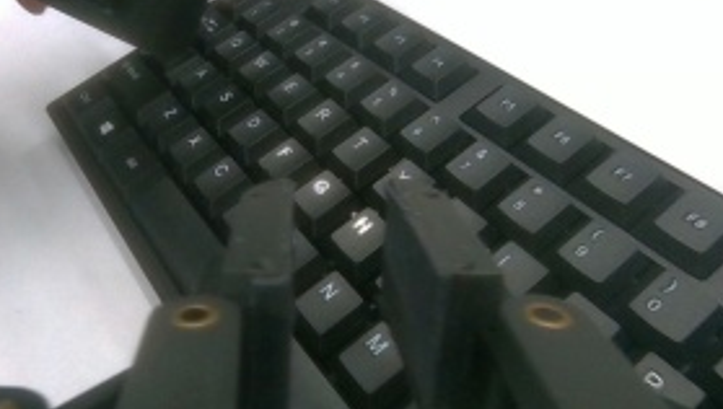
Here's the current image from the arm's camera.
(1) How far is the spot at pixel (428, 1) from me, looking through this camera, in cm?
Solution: Around 24.7 cm.
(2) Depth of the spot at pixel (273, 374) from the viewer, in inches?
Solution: Around 2.8 in.
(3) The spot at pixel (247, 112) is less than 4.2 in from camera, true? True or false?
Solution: False.
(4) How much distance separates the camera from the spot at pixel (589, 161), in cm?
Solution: Around 16.1 cm.
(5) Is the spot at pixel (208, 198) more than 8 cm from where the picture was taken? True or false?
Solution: True.
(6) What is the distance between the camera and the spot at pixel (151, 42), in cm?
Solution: Around 12.9 cm.
